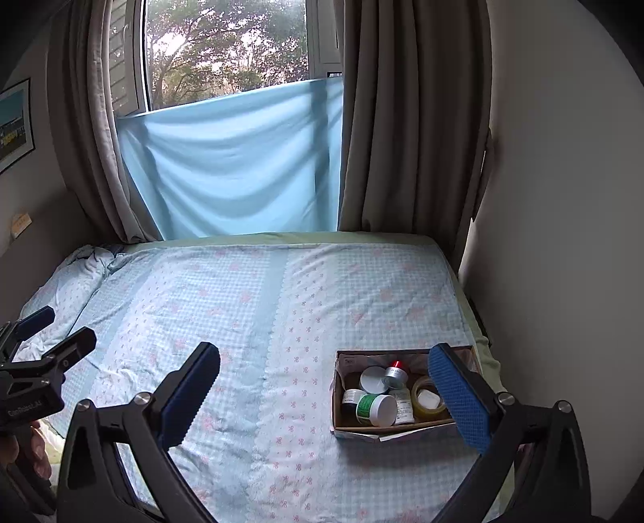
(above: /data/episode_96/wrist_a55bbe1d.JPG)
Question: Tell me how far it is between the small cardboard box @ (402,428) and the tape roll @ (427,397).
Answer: approx. 5.5 in

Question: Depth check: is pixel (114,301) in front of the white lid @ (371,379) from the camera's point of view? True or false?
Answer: false

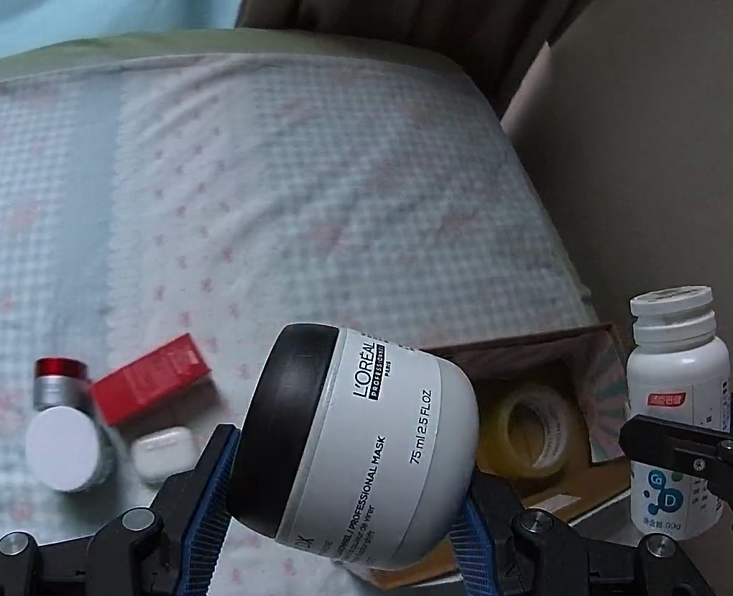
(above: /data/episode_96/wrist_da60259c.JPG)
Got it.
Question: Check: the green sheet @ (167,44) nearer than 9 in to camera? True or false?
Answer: false

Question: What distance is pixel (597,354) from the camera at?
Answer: approx. 17.3 in

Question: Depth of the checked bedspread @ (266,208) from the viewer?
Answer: approx. 18.5 in

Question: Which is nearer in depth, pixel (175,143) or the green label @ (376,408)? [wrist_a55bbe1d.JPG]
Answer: the green label @ (376,408)

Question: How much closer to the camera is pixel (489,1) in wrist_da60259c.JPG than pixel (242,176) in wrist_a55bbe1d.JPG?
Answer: 14.8 in

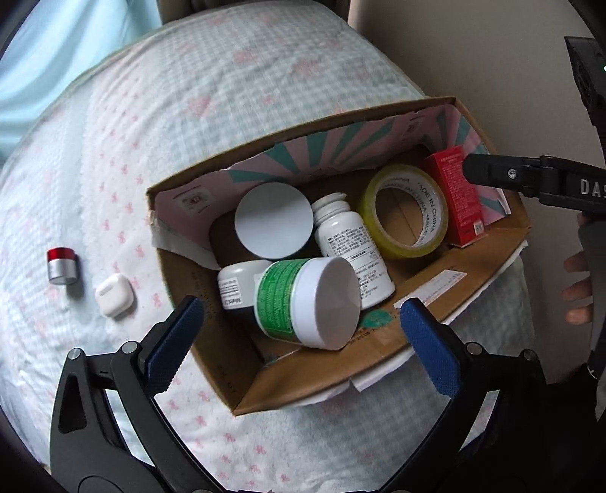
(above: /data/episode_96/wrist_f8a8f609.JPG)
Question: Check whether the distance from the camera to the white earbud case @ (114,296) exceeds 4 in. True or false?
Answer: true

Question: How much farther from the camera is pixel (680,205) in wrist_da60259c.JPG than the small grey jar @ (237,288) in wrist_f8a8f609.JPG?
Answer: 14.9 in

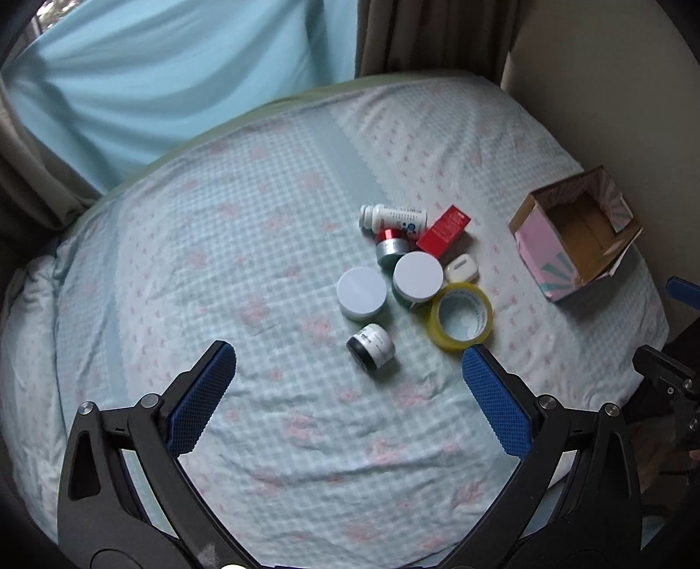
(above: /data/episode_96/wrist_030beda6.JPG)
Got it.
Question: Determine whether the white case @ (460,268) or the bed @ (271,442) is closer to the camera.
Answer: the bed

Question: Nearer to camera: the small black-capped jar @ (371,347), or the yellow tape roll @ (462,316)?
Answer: the small black-capped jar

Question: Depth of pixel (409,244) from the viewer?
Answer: approx. 16.0 in

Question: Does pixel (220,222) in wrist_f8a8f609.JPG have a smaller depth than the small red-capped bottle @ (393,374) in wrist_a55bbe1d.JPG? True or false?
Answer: true

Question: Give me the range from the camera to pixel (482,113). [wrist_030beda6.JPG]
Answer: approx. 23.3 in

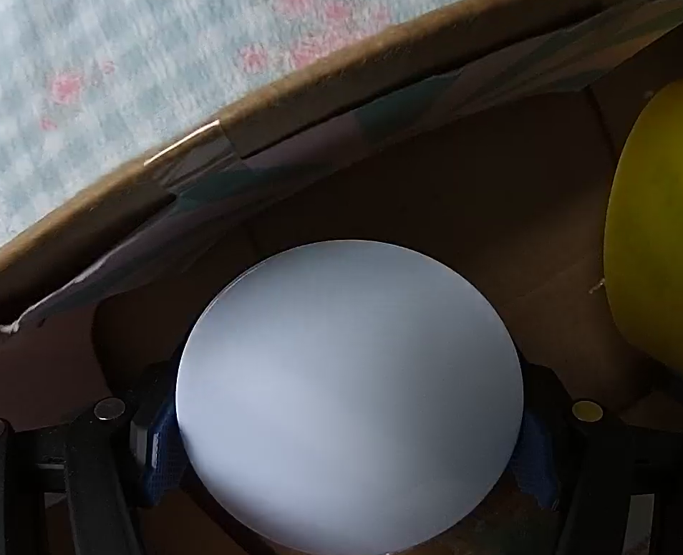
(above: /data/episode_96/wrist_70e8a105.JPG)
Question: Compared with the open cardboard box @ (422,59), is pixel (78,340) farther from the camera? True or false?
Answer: true

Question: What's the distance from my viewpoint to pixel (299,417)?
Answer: approx. 3.0 in

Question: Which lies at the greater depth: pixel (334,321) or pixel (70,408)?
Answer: pixel (70,408)

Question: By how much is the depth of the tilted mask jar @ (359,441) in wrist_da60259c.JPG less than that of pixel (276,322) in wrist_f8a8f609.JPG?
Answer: 2.5 in

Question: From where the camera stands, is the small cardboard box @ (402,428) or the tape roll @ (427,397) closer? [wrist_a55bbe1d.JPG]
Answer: the small cardboard box

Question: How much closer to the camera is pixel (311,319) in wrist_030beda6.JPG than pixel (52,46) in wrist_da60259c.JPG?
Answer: 4.1 in

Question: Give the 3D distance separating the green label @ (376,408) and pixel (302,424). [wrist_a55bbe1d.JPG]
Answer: approx. 6.8 in

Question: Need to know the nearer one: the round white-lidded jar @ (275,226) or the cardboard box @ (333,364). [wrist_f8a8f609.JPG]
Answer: the cardboard box

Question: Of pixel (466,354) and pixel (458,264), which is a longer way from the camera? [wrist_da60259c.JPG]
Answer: pixel (458,264)

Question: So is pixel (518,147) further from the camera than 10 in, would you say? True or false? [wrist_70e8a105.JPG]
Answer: false

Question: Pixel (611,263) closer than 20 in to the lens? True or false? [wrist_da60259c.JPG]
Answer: false

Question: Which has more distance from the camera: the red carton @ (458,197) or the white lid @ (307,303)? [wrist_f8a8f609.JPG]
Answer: the red carton

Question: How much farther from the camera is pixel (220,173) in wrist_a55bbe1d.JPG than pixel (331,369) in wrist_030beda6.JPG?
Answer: 27.3 in

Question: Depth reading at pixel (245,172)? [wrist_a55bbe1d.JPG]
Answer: approx. 41.4 in

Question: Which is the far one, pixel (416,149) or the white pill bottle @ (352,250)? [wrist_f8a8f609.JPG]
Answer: pixel (416,149)

